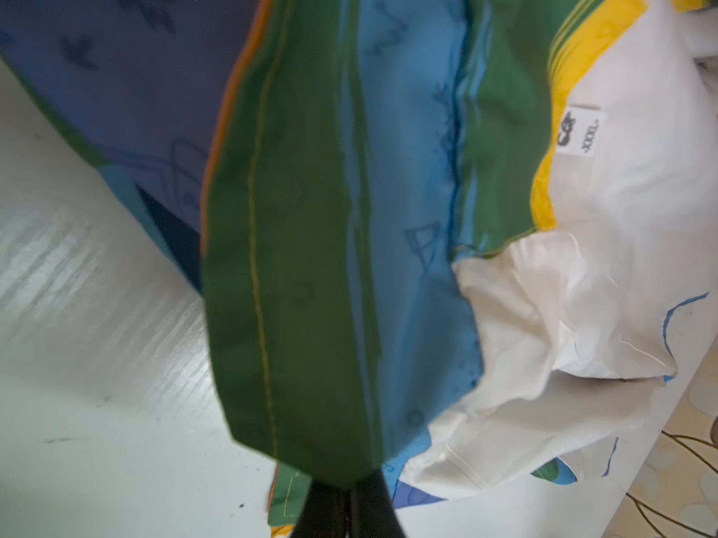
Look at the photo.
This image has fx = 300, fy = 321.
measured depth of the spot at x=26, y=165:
81 millimeters
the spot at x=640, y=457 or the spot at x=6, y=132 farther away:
The spot at x=640, y=457
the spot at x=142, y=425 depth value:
116 millimeters
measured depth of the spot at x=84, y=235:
92 millimeters
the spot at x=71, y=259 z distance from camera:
92 millimeters
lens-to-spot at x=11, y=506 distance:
101 millimeters
